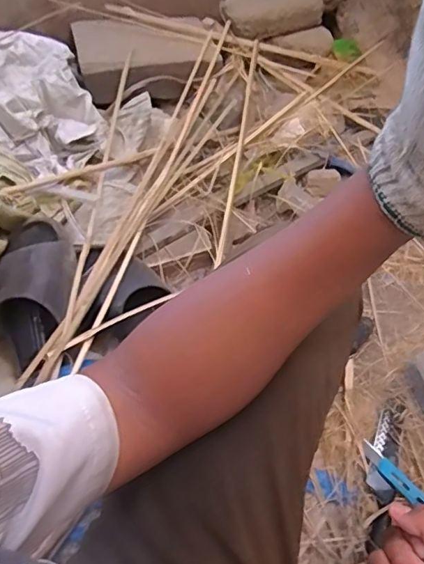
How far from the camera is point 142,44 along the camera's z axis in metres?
1.060

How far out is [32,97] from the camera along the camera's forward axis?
102.3cm

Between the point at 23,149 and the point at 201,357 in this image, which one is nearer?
the point at 201,357

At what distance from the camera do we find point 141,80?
1045mm

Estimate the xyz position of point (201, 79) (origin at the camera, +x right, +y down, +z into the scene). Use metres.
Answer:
(-0.015, -0.395, 1.058)

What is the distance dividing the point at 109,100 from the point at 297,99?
0.371 meters

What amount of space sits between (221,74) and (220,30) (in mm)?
116

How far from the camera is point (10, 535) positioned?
0.842 feet

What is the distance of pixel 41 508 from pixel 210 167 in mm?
806

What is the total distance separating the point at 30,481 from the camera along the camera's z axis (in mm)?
268

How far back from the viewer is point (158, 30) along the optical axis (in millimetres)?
1085

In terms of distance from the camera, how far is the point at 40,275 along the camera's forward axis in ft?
2.510

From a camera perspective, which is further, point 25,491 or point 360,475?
point 360,475

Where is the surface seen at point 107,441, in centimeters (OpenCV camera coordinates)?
(-6.1, 9.4, 29.8)

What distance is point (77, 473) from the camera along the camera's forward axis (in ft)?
0.919

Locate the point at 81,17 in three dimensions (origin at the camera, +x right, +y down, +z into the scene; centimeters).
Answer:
(-25.3, -52.1, 111.1)

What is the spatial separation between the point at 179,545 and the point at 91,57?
945 millimetres

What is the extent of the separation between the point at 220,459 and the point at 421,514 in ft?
0.507

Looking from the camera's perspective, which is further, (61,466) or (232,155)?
(232,155)

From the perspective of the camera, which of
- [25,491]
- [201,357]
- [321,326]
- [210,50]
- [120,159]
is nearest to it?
[25,491]

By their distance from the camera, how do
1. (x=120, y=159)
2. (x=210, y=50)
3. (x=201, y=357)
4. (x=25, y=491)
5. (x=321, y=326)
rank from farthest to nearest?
(x=210, y=50), (x=120, y=159), (x=321, y=326), (x=201, y=357), (x=25, y=491)

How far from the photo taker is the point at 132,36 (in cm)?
107.3

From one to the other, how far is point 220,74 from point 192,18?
0.167 m
